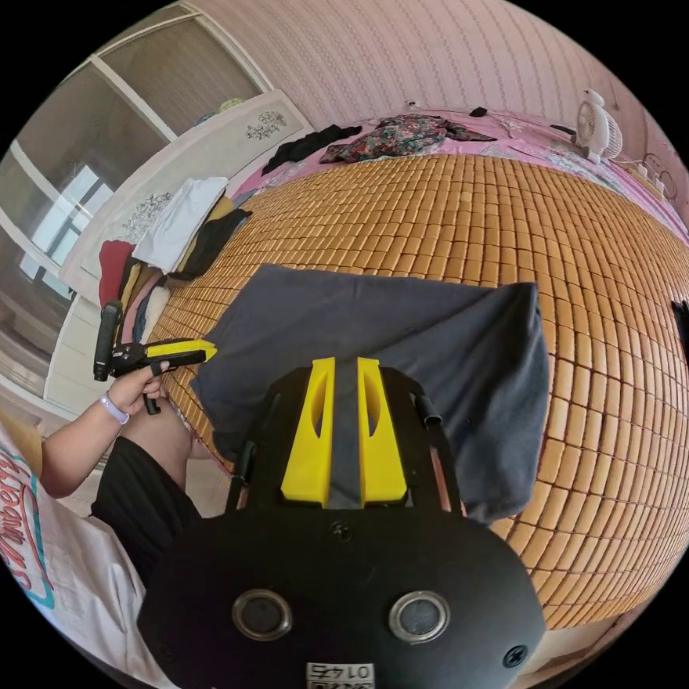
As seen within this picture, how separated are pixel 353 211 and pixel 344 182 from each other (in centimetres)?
19.6

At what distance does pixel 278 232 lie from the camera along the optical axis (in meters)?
0.465

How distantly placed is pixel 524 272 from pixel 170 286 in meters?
1.009

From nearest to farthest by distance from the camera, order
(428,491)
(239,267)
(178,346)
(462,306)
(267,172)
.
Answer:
(428,491) → (462,306) → (178,346) → (239,267) → (267,172)

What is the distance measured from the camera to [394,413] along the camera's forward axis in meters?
0.081

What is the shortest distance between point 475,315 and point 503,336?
3.3 centimetres

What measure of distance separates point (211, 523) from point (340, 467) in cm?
15.9

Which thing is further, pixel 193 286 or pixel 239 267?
pixel 193 286

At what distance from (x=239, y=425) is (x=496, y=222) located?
45.8 centimetres

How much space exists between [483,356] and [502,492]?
0.113m

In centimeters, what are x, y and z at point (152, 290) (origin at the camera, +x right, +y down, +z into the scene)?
(-66.1, -20.1, 57.5)

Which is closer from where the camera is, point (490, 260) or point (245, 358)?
point (490, 260)

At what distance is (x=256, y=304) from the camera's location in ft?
1.138

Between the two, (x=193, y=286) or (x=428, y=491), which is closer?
(x=428, y=491)

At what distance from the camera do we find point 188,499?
287mm

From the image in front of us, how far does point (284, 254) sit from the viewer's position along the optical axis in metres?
0.410

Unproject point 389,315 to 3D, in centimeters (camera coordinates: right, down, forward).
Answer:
(5.0, -3.3, 24.0)

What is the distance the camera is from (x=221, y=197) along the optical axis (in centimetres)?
55.0

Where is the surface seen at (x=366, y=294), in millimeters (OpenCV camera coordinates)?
(28, -62, 269)

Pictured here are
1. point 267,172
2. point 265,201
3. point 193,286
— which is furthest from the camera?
point 267,172

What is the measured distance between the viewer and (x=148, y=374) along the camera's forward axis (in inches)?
10.10

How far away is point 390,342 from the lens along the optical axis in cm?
22.4

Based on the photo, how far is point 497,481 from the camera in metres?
0.122
